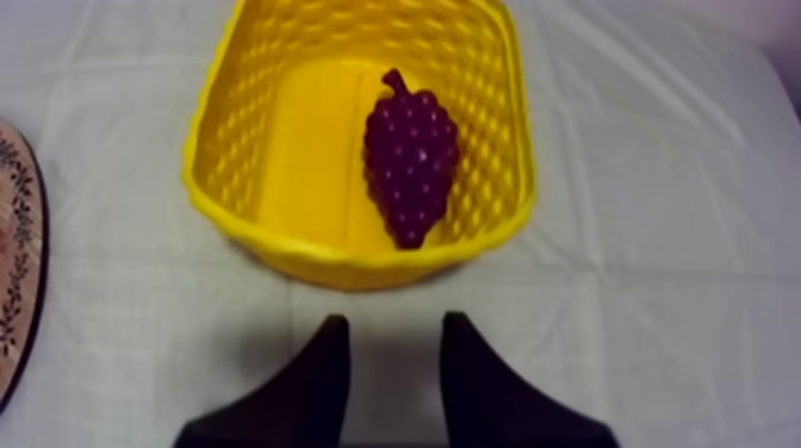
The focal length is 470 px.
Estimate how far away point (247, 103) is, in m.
0.287
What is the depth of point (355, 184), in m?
0.324
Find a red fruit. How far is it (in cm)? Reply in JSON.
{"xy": [413, 131], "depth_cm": 29.7}
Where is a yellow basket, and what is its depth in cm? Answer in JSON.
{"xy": [310, 50], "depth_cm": 34.4}
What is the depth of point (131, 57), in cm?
33.0
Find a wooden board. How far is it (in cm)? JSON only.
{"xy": [23, 199], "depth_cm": 25.9}
